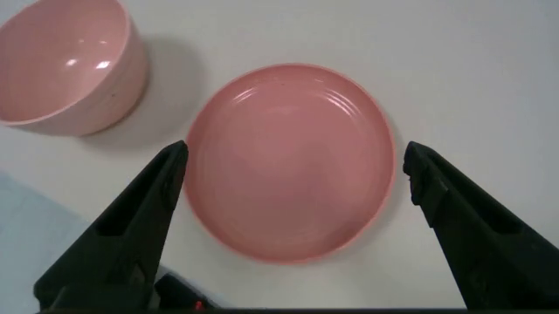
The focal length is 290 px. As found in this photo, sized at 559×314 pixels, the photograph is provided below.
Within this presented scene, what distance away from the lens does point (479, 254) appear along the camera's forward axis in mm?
77

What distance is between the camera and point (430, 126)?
9.29 inches

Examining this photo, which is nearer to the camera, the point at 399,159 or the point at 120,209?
the point at 120,209

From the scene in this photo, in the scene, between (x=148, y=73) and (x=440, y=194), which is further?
(x=148, y=73)

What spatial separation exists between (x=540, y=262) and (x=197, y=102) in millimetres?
272

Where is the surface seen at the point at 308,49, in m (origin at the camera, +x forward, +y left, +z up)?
(0.288, -0.034, 0.109)

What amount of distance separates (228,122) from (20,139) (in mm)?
238

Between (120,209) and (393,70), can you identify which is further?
(393,70)

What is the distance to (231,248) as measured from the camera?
0.712 ft

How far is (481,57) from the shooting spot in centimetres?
25.3

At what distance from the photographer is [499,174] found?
0.212m

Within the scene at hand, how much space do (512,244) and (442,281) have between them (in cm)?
14.8

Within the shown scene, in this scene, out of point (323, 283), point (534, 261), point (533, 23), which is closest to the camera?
point (534, 261)

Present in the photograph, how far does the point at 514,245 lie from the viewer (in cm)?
7.0

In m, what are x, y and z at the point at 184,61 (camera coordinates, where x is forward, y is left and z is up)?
(0.310, 0.099, 0.104)

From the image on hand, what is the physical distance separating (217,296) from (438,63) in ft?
0.903

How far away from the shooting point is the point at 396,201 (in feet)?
0.713

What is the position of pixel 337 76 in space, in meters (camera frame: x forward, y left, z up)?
(0.248, -0.054, 0.070)

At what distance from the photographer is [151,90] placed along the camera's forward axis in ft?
0.991

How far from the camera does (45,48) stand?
28.5cm

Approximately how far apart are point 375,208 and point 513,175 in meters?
0.110

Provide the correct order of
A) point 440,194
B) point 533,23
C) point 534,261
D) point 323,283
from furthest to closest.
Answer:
point 533,23, point 323,283, point 440,194, point 534,261
